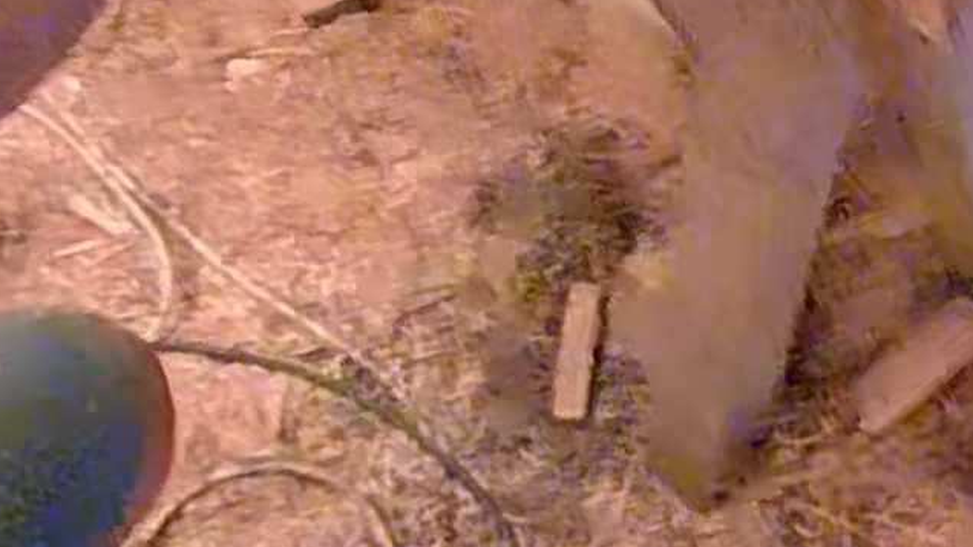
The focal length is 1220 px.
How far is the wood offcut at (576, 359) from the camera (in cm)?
90.5
